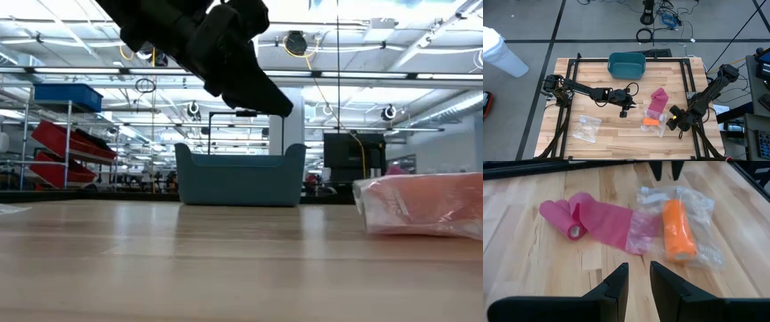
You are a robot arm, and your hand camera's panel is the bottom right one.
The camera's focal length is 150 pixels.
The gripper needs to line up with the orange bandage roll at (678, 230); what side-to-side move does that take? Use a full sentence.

The lateral move that lines the hand up with the orange bandage roll at (678, 230) is 0.070m to the right.

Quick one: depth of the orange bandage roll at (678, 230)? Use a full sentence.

Seen from the camera, the orange bandage roll at (678, 230) lies at a depth of 0.229m.

